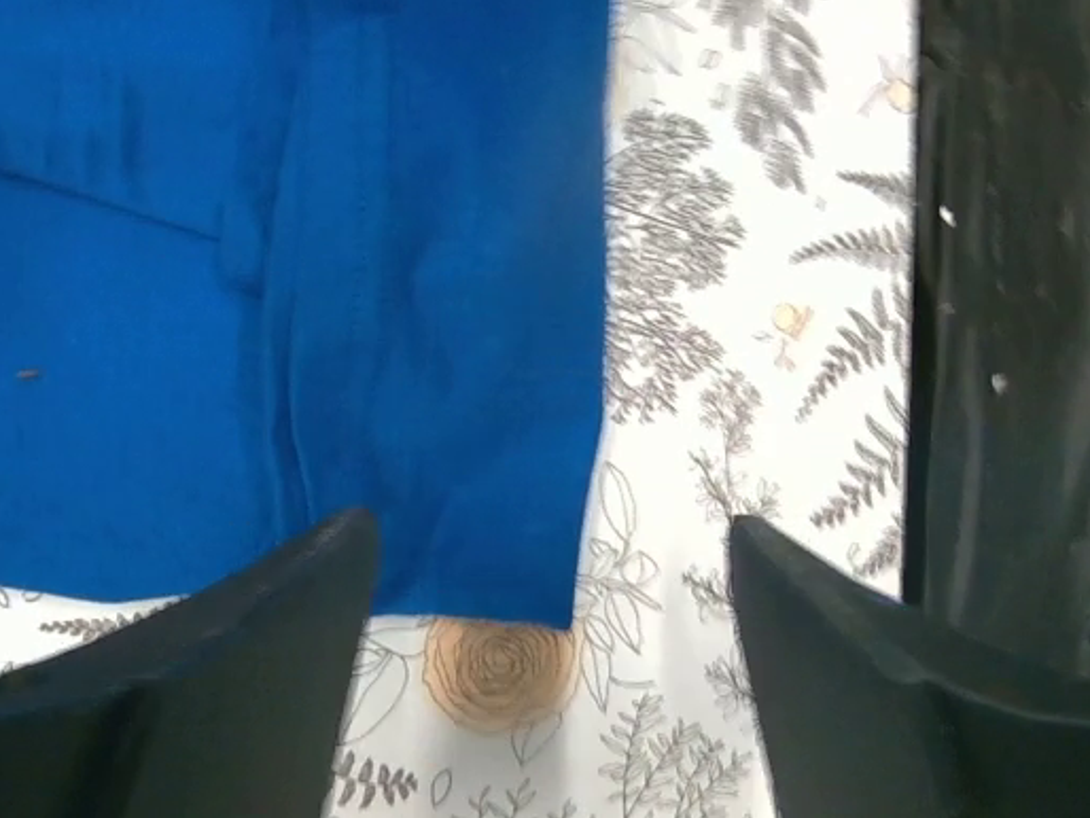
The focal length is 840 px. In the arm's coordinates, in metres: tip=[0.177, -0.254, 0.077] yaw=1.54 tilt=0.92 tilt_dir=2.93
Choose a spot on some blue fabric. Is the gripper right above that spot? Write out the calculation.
Blue fabric: at (249, 232)
Spot straight below the gripper: (501, 509)
Gap right in the picture ≈ -0.058 m
Gap up in the picture ≈ 0.064 m
Picture right, in the arm's axes = (cos(yaw), sin(yaw)) = (cos(1.54), sin(1.54)) = (0.031, 1.000)
Picture up, in the arm's axes = (-sin(yaw), cos(yaw)) = (-1.000, 0.031)
Move = gap right * picture right + gap up * picture up = -0.058 * (0.031, 1.000) + 0.064 * (-1.000, 0.031) = (-0.066, -0.056) m
New position = tip + move = (0.177, -0.254) + (-0.066, -0.056) = (0.111, -0.310) m
Distance to move = sqrt((-0.066)^2 + (-0.056)^2) = 0.087 m
Lined up (within 0.02 m)? 0.087 >= 0.02, so no
